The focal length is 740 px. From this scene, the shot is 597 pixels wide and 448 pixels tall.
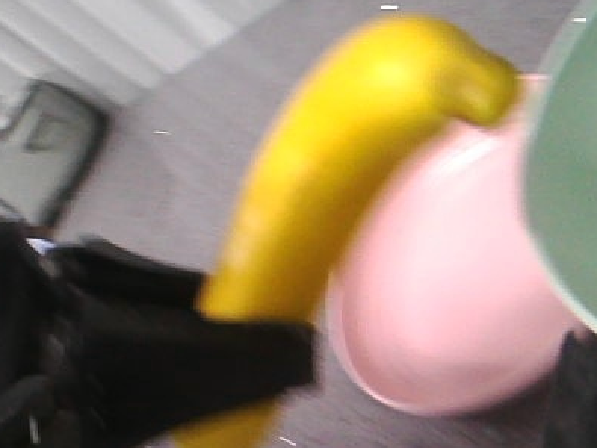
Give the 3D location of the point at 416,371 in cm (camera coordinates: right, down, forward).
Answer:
(6.2, 7.7, 39.0)

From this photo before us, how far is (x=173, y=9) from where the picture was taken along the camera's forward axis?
95.7cm

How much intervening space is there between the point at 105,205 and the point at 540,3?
66.9 centimetres

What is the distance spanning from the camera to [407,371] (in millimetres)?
394

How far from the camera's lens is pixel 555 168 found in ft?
0.909

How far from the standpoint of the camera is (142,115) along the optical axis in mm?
1086

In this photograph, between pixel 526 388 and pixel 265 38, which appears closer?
pixel 526 388

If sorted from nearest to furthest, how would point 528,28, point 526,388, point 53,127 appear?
point 526,388
point 528,28
point 53,127

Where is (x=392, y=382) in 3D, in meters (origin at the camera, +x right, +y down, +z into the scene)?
(0.050, 0.084, 0.395)

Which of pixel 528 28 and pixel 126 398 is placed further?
pixel 528 28

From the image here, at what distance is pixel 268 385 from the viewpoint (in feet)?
0.793

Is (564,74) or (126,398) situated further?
(564,74)

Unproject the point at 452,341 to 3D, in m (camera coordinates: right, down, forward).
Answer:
(0.079, 0.060, 0.382)

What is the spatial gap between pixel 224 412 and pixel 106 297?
60mm

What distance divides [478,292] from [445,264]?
35mm

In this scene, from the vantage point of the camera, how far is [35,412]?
4.01 inches

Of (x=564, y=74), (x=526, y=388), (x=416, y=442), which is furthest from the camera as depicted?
(x=416, y=442)

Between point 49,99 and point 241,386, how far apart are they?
95.6cm

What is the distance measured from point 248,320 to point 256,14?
746mm

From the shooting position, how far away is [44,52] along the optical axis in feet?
3.500

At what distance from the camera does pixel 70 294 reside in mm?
239

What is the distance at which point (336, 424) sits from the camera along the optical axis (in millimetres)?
420

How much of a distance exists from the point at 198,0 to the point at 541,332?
28.37 inches
